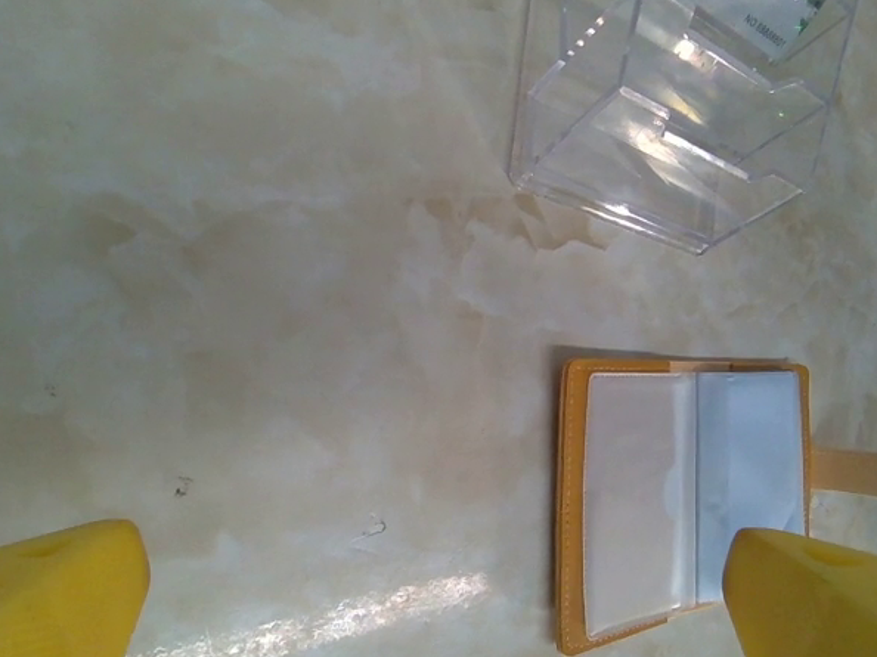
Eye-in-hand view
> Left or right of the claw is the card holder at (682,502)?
Pretty sure it's right.
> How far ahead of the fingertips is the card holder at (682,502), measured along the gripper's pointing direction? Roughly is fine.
Approx. 11 cm.
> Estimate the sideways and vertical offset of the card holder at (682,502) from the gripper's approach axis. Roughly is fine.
Shift 10 cm to the right and 9 cm down.
